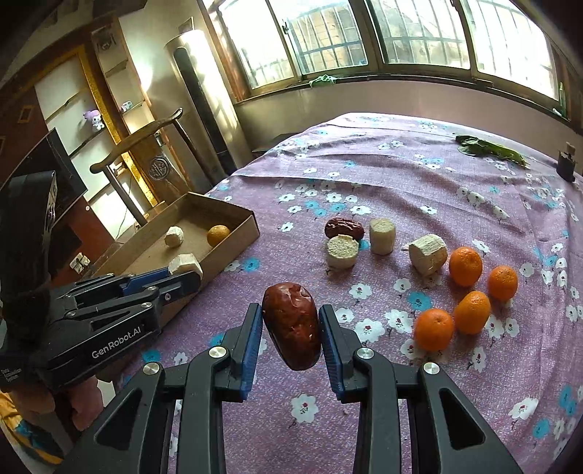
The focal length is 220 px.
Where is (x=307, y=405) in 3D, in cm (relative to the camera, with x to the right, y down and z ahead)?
(1.5, 11.6, 14.0)

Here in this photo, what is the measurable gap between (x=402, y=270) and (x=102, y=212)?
223.4 centimetres

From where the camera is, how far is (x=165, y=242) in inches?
12.57

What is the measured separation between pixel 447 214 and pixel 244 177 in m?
0.385

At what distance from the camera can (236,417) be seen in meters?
0.144

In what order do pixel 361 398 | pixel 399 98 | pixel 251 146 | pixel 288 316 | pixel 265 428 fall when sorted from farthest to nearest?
pixel 251 146 → pixel 399 98 → pixel 265 428 → pixel 288 316 → pixel 361 398

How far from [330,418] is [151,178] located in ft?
3.044

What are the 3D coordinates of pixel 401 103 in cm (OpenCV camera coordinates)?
(64.2, -84.5, 94.6)

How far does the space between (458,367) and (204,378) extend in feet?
0.580

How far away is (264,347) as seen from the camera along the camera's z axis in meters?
0.185

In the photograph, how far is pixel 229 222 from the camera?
332 millimetres

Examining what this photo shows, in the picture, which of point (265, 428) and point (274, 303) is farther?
point (265, 428)

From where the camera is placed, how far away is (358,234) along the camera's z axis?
23.3cm

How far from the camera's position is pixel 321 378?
0.154 metres

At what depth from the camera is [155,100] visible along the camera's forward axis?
1.390 m

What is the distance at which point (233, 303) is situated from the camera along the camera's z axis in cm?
23.4

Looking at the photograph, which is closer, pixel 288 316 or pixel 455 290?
pixel 288 316

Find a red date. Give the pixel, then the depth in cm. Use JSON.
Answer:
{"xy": [292, 325], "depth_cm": 10.1}
